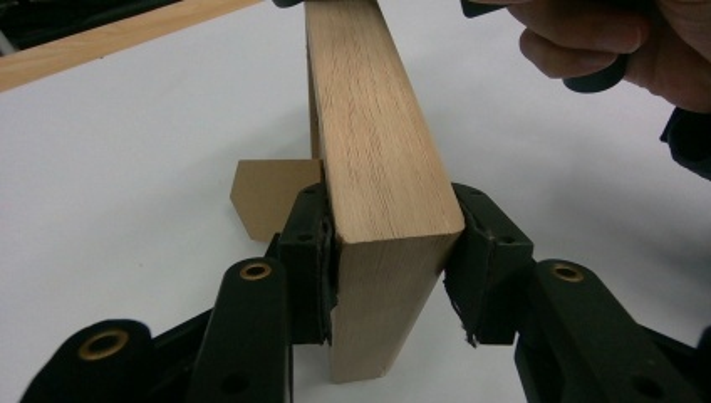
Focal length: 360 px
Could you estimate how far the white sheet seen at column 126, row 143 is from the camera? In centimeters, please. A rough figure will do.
Approximately 25 centimeters
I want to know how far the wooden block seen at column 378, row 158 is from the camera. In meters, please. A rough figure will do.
Approximately 0.08 meters
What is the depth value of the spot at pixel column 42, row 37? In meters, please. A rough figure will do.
Approximately 1.44 meters
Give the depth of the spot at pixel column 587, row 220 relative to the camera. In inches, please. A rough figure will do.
Approximately 9 inches
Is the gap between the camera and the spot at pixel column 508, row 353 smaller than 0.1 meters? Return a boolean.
False
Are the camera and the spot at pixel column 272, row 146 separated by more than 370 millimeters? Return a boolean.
False
